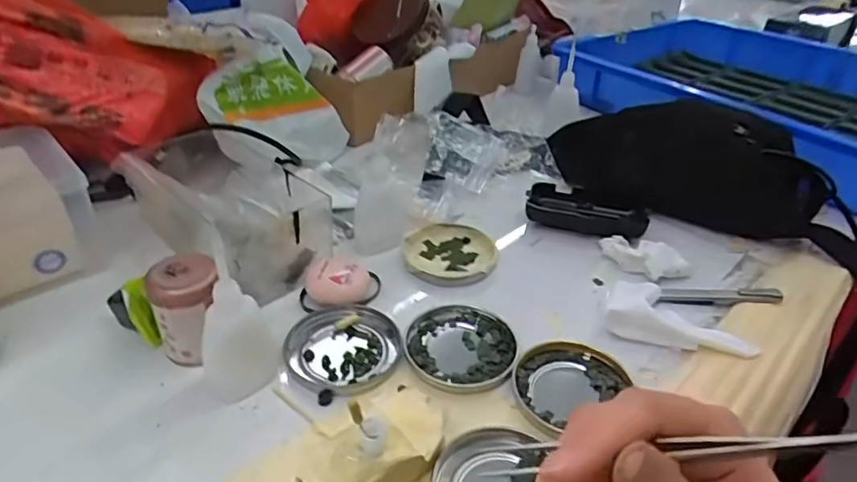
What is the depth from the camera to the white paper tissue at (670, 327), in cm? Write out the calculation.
Opposite edges: (604, 320), (759, 348)
Physical span across the line of sight: about 11.7 cm
Span in pixels = sqrt((759 - 604)^2 + (348 - 320)^2) = 158 px
Focal length: about 570 px
Depth = focal length * physical span / span in pixels = 570 * 11.7 / 158 = 42.2 cm
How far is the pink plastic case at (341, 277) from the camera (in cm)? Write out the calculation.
Opposite edges: (304, 280), (371, 280)
Physical span across the line of sight: about 5.2 cm
Span in pixels = 371 - 304 = 67 px
Depth = focal length * physical span / span in pixels = 570 * 5.2 / 67 = 44.2 cm
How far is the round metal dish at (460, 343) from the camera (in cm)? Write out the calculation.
Opposite edges: (405, 348), (517, 348)
Physical span across the line of sight: about 8.0 cm
Span in pixels = 517 - 405 = 112 px
Depth = focal length * physical span / span in pixels = 570 * 8.0 / 112 = 40.7 cm
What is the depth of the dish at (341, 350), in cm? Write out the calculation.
Opposite edges: (282, 350), (401, 350)
Physical span across the line of sight: about 8.4 cm
Span in pixels = 401 - 282 = 119 px
Depth = focal length * physical span / span in pixels = 570 * 8.4 / 119 = 40.2 cm
